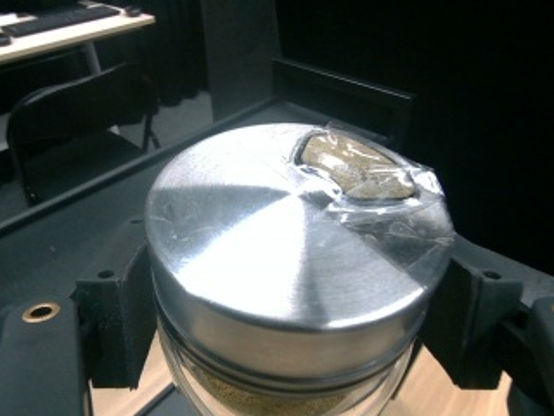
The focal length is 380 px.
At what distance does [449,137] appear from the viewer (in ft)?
3.669

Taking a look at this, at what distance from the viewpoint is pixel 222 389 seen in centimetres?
7.1

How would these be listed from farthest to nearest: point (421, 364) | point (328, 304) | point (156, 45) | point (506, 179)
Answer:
point (156, 45), point (506, 179), point (421, 364), point (328, 304)

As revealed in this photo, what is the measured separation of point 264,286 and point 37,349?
3.6 cm

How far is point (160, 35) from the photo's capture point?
2258 mm

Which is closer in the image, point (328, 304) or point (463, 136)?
point (328, 304)

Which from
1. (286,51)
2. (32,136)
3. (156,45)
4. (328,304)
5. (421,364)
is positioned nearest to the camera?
(328,304)

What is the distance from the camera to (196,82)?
2.484 metres

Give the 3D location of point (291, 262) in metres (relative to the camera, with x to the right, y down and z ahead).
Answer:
(0.002, 0.010, 0.067)

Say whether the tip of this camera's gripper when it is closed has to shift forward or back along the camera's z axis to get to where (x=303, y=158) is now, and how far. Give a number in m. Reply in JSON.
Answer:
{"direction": "back", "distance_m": 0.027}

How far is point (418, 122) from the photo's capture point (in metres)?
1.155

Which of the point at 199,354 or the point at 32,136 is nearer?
the point at 199,354

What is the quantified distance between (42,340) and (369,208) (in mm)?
63

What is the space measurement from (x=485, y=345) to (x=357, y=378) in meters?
0.029

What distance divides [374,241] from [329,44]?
128.1 centimetres

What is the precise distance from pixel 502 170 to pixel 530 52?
30.1 cm

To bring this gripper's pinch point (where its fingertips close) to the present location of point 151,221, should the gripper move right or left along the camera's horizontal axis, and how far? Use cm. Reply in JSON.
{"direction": "left", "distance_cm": 2.5}

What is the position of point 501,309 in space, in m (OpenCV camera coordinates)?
(0.043, 0.020, 0.076)

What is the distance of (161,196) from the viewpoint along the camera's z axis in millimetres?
77

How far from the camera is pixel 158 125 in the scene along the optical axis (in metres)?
2.221

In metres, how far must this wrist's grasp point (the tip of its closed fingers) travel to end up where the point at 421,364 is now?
0.434

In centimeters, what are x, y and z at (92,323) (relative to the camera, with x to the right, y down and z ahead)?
(-3.5, 2.2, 6.8)

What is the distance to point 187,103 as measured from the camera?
247.3 cm

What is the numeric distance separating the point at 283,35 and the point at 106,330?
55.55 inches

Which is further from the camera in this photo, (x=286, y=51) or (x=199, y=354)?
(x=286, y=51)

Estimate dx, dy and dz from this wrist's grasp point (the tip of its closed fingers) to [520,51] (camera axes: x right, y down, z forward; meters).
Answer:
(0.559, -0.370, 0.798)

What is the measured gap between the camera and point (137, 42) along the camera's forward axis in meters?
2.337
